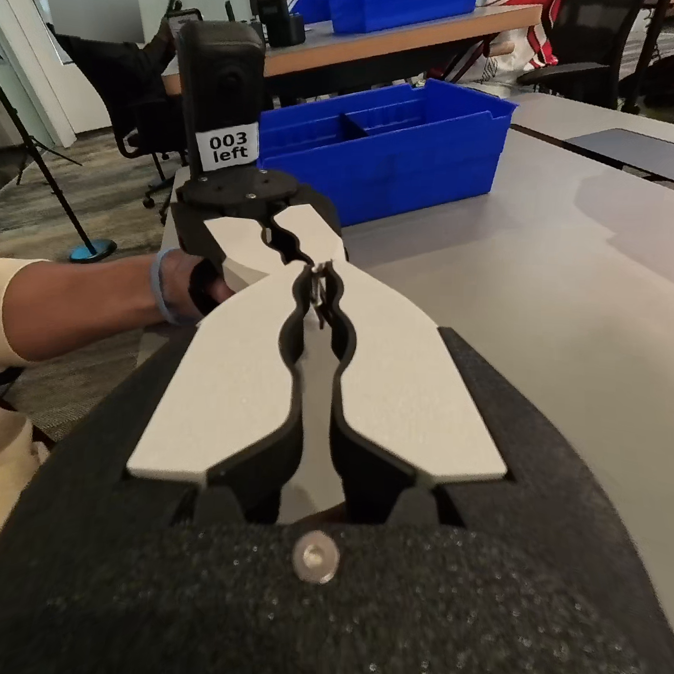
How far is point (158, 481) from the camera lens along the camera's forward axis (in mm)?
64

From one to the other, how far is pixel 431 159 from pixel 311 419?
313mm

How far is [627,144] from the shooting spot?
20.76 inches

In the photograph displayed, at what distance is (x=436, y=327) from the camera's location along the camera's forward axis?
0.317 ft

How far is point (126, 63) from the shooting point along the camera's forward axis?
1672 mm

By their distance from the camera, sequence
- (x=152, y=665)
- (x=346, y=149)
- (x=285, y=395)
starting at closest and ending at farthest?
1. (x=152, y=665)
2. (x=285, y=395)
3. (x=346, y=149)

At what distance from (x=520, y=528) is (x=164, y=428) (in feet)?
0.198

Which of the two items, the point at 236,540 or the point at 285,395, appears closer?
the point at 236,540

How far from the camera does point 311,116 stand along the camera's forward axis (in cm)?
52.3

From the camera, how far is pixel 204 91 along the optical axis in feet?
0.628

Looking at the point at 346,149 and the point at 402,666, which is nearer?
the point at 402,666

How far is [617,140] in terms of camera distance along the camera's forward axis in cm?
54.0

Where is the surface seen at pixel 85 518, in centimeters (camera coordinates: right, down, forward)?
(-3.8, 2.6, 5.9)

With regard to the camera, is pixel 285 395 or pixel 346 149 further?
pixel 346 149

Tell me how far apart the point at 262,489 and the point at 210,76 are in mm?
208

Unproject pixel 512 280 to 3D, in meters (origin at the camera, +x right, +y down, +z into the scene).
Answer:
(0.155, -0.053, 0.345)

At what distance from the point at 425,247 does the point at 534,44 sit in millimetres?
1149

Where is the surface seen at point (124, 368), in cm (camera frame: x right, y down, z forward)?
(-77.9, 10.6, 138.2)

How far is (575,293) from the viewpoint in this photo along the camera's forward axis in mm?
324

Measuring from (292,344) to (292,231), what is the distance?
0.379ft

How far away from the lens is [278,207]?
21.9cm

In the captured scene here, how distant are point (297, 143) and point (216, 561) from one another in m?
0.587

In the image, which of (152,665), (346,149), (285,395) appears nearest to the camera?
(152,665)
